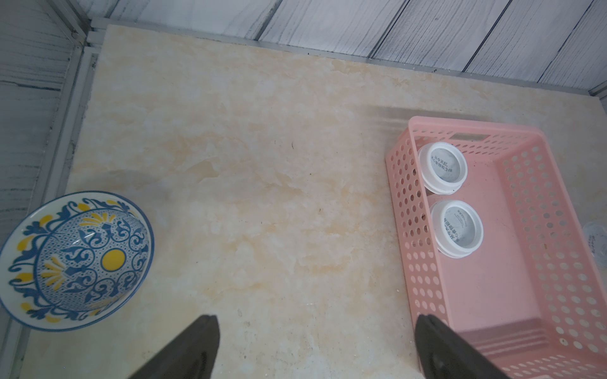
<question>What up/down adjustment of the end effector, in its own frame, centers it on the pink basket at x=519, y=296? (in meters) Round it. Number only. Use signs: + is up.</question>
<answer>-0.20</answer>
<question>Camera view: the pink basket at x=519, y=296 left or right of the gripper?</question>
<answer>right</answer>
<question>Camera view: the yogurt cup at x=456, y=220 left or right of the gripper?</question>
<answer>right</answer>
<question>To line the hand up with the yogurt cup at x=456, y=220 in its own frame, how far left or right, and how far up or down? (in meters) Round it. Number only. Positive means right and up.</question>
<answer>(0.19, -0.06)</answer>
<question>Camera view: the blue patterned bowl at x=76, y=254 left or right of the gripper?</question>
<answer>left</answer>
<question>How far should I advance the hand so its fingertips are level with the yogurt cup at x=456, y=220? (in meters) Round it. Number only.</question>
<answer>0.17</answer>
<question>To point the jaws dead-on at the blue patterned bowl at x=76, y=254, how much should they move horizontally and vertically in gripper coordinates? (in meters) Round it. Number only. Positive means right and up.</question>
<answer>(-0.25, -0.07)</answer>
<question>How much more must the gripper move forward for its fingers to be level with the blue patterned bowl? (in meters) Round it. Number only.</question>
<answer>0.12</answer>
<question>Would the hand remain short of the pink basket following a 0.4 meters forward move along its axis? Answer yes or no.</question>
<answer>no</answer>
